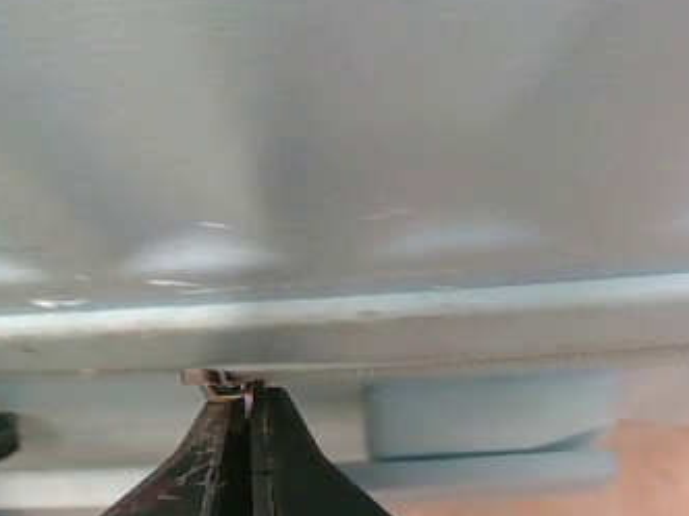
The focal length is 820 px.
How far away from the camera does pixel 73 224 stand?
10.0 cm

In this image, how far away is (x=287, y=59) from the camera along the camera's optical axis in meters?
0.077

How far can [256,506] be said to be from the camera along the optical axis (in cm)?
8.9

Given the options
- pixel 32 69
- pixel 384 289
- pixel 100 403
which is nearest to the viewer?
pixel 32 69

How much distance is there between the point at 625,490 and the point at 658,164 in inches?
6.41

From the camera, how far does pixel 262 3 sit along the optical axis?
0.232 ft

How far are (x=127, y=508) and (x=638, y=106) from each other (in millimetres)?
69

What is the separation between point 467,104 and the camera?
8.4cm

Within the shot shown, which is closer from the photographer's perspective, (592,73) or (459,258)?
(592,73)

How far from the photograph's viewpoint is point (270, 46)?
2.96 inches

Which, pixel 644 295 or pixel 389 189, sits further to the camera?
pixel 644 295

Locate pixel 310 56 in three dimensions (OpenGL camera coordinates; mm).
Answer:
(-3, 19, -77)

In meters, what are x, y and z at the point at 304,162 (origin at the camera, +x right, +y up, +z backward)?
(-0.005, 0.011, -0.091)

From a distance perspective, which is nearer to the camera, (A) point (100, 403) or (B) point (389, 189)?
(B) point (389, 189)

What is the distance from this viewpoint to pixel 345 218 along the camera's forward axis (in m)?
0.101

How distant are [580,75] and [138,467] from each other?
0.478 feet

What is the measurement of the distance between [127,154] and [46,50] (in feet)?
0.055

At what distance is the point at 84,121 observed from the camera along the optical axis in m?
0.083

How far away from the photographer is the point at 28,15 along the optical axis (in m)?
0.070

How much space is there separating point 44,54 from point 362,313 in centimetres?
6.1

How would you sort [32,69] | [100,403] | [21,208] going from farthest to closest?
[100,403] → [21,208] → [32,69]

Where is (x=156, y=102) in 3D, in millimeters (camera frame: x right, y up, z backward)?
(-19, 16, -81)
